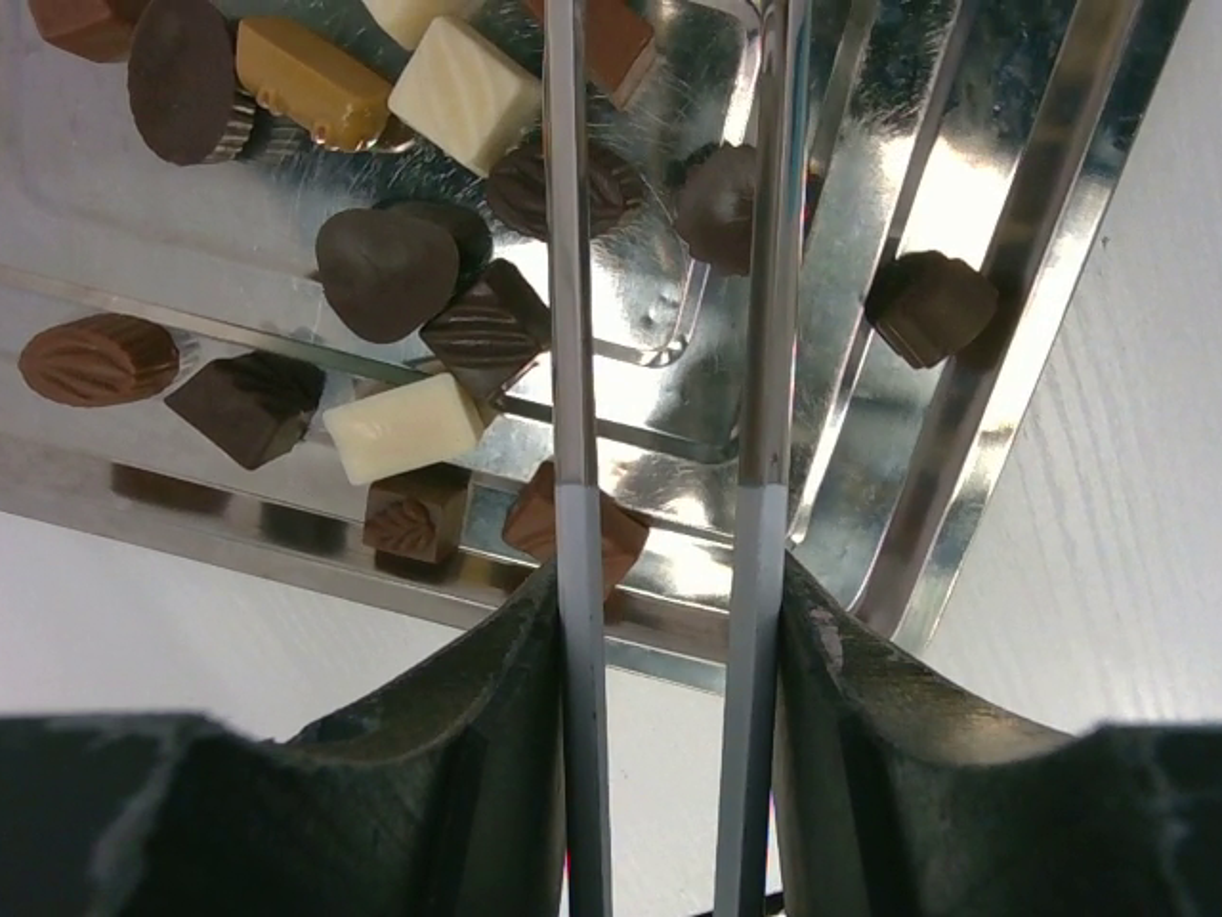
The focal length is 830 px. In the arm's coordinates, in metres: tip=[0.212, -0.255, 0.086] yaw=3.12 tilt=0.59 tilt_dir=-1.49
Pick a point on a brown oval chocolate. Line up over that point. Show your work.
Brown oval chocolate: pixel (100, 362)
Where the gripper would land: (695, 448)
Error right in the image ≈ -0.151 m
Error up in the image ≈ 0.027 m
Image right, in the arm's axes = (cos(yaw), sin(yaw)) = (cos(3.12), sin(3.12)) = (-1.000, 0.022)
Image up, in the arm's axes = (-sin(yaw), cos(yaw)) = (-0.022, -1.000)
Move = error right × image right + error up × image up = -0.151 × (-1.000, 0.022) + 0.027 × (-0.022, -1.000) = (0.150, -0.030) m
Target = tip + move = (0.212, -0.255) + (0.150, -0.030) = (0.362, -0.285) m
Distance to move = √(0.150² + (-0.030)²) = 0.153 m
Already lined up (within 0.02 m)? 0.153 ≥ 0.02, so no
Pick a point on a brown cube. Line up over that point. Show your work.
Brown cube: pixel (419, 497)
Where the gripper would land: (695, 448)
Error right in the image ≈ -0.073 m
Error up in the image ≈ -0.011 m
Image right, in the arm's axes = (cos(yaw), sin(yaw)) = (cos(3.12), sin(3.12)) = (-1.000, 0.022)
Image up, in the arm's axes = (-sin(yaw), cos(yaw)) = (-0.022, -1.000)
Move = error right × image right + error up × image up = -0.073 × (-1.000, 0.022) + (-0.011) × (-0.022, -1.000) = (0.073, 0.009) m
Target = tip + move = (0.212, -0.255) + (0.073, 0.009) = (0.285, -0.246) m
Distance to move = √(0.073² + 0.009²) = 0.074 m
Already lined up (within 0.02 m)? 0.074 ≥ 0.02, so no
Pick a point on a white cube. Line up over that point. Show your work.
White cube: pixel (464, 96)
Where the gripper would land: (695, 448)
Error right in the image ≈ -0.050 m
Error up in the image ≈ 0.086 m
Image right, in the arm's axes = (cos(yaw), sin(yaw)) = (cos(3.12), sin(3.12)) = (-1.000, 0.022)
Image up, in the arm's axes = (-sin(yaw), cos(yaw)) = (-0.022, -1.000)
Move = error right × image right + error up × image up = -0.050 × (-1.000, 0.022) + 0.086 × (-0.022, -1.000) = (0.048, -0.087) m
Target = tip + move = (0.212, -0.255) + (0.048, -0.087) = (0.260, -0.342) m
Distance to move = √(0.048² + (-0.087)²) = 0.099 m
Already lined up (within 0.02 m)? 0.099 ≥ 0.02, so no
